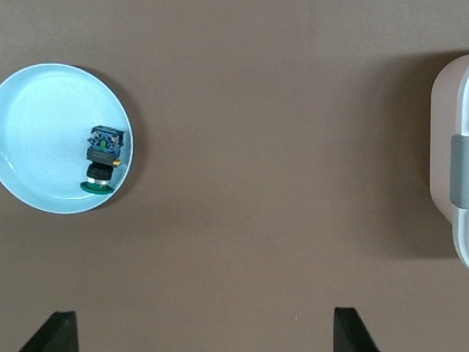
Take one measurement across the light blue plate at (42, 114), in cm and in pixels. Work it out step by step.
Actual span ≈ 18.2 cm
Opposite edges: (7, 188), (108, 88)
Span in the image = sqrt((108 - 7)^2 + (188 - 88)^2) = 142 px
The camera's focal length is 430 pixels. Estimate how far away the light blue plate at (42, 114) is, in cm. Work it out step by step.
Distance = focal length * actual span / span in the image = 430 * 18.2 / 142 = 55.1 cm
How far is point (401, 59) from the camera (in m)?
0.500
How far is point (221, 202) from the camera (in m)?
0.545
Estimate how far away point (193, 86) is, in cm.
51.8
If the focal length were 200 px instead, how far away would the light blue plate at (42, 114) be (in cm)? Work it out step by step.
Distance = focal length * actual span / span in the image = 200 * 18.2 / 142 = 25.6 cm
